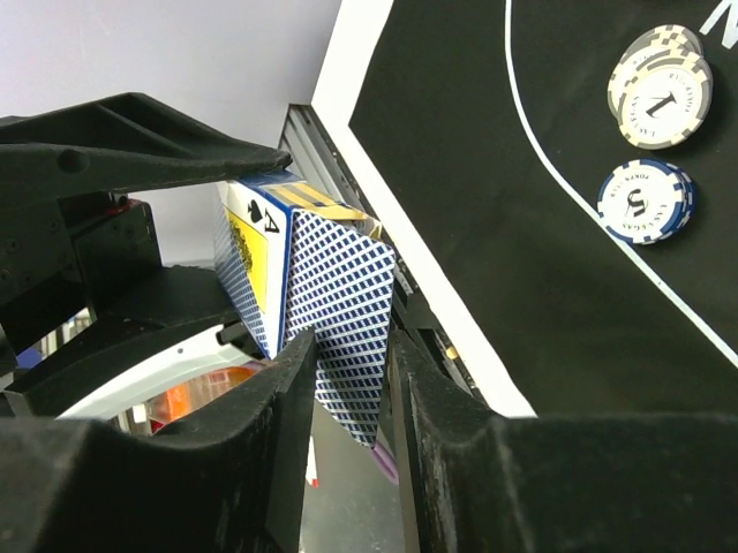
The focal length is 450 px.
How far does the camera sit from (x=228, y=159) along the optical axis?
20.2 cm

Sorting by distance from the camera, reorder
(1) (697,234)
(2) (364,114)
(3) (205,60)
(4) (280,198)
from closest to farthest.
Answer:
(4) (280,198) < (1) (697,234) < (2) (364,114) < (3) (205,60)

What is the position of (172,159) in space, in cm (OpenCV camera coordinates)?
(-8.3, -4.9, 18.6)

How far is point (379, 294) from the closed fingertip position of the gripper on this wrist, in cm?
2.8

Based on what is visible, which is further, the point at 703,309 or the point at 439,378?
the point at 703,309

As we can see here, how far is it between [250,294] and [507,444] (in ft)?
0.56

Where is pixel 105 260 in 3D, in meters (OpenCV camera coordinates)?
(-0.131, -0.009, 0.220)

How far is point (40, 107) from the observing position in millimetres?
473

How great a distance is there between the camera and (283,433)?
0.09 meters

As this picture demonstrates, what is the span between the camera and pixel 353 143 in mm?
475

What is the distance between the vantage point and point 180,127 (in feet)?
0.70

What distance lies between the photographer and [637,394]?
248 mm

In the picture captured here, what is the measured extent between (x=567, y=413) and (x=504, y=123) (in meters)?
0.20

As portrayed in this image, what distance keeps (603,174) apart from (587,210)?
0.02 meters

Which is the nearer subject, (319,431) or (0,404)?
(0,404)

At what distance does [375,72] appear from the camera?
429 mm

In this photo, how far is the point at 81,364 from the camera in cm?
19.1

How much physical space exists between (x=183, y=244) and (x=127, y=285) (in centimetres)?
51.1

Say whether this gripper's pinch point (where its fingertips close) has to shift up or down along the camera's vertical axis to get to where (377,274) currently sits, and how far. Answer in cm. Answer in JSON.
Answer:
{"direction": "up", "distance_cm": 2.1}

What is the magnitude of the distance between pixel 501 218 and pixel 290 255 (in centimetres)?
20.1

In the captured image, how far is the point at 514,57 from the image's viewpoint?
29.4cm

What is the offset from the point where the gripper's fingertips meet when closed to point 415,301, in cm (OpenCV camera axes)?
(4.6, 0.1, 26.4)

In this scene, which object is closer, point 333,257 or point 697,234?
point 333,257

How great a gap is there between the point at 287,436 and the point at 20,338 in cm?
16.3

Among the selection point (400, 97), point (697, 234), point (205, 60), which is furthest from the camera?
point (205, 60)

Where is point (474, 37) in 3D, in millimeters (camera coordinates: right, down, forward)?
(73, -173, 322)

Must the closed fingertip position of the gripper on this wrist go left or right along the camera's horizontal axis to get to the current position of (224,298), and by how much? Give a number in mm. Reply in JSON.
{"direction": "left", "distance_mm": 70}
